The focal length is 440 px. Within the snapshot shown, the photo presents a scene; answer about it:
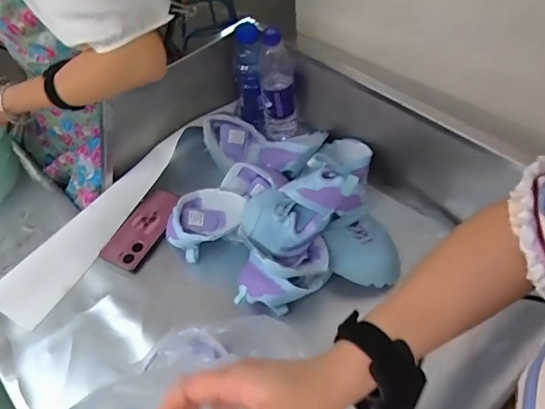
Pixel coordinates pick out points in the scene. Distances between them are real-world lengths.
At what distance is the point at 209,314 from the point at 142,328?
108 mm

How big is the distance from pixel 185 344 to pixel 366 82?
0.462 metres

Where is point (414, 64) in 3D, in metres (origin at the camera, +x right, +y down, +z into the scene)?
(0.217, -0.214, 0.685)

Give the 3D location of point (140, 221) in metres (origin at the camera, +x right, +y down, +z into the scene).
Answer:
(-0.234, 0.030, 0.776)

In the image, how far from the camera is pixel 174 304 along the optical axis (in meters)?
0.711

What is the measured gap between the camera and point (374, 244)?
67.3 cm

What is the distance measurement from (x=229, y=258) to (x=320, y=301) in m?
0.167

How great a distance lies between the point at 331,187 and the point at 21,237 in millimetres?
582

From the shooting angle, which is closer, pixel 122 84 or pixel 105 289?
pixel 122 84

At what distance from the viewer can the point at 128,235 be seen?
763 mm

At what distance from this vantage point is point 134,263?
28.40 inches

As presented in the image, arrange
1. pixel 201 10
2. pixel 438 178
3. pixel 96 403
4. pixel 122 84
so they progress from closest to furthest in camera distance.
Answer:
1. pixel 96 403
2. pixel 122 84
3. pixel 438 178
4. pixel 201 10

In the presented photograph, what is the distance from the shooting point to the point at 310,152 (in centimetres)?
76.8

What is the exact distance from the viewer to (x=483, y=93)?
2.060ft

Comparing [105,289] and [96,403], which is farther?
[105,289]

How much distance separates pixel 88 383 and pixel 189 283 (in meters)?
0.207

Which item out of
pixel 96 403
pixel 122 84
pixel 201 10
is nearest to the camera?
pixel 96 403

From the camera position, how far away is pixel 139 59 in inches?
23.13

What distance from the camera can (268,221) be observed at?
632mm

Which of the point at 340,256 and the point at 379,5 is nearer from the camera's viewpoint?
the point at 340,256

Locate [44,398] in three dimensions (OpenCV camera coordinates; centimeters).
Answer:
(-32.3, 27.6, 61.8)

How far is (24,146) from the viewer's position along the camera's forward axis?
98.5cm

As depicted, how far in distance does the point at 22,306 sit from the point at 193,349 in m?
0.334
